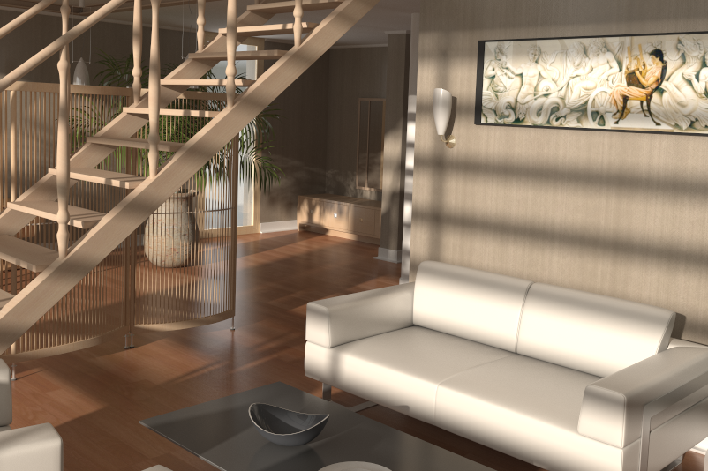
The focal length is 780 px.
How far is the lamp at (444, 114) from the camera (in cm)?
467.4
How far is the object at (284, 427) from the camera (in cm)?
294.3
